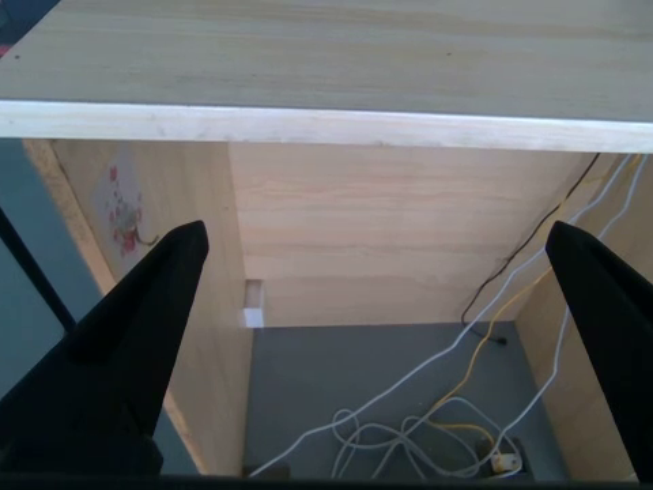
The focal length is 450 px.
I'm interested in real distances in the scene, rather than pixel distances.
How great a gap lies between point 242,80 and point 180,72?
3.2 cm

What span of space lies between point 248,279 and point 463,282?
51.5cm

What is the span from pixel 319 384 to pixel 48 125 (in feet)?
3.114

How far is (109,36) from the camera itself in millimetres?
250

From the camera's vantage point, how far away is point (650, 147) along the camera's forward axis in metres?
0.234

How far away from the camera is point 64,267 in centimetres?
131.6

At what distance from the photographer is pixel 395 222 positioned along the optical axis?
920 millimetres

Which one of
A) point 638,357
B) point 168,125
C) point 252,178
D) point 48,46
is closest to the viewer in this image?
point 638,357

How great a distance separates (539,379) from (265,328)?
0.702m

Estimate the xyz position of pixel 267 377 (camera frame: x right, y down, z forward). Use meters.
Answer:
(-0.140, 0.322, 1.074)

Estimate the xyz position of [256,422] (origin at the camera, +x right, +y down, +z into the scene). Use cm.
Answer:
(-15.7, 40.6, 101.1)

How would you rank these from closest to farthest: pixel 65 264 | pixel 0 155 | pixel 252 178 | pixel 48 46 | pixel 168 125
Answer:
pixel 168 125 < pixel 48 46 < pixel 252 178 < pixel 65 264 < pixel 0 155

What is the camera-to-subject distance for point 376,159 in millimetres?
804

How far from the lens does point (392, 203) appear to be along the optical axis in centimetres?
88.2

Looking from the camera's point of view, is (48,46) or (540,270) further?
(540,270)

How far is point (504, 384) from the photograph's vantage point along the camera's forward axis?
1.089 metres

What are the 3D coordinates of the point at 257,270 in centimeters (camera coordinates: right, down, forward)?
(-14.9, 5.9, 99.1)

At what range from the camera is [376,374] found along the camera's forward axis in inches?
42.89

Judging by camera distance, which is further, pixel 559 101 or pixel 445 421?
pixel 445 421

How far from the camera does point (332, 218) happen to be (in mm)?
897

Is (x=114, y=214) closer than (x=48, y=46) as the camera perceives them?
No

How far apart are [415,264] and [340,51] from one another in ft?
2.661

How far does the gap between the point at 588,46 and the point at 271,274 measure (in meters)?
0.810
